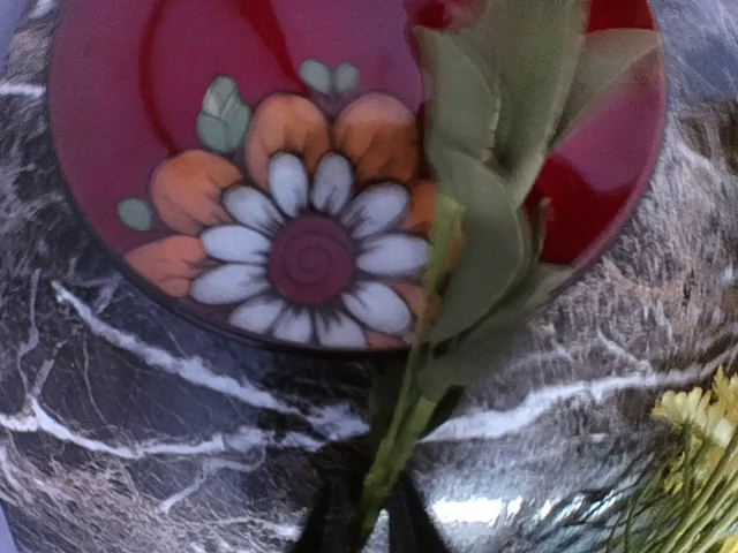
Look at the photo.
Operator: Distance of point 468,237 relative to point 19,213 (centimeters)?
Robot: 13.1 cm.
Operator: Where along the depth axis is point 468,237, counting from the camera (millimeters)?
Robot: 77 mm.
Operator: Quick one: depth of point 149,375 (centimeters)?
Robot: 9.4 cm.
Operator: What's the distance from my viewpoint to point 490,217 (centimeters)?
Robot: 7.3 cm.
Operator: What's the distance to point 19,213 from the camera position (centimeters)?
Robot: 9.2 cm.
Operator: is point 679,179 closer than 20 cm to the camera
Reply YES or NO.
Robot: YES.
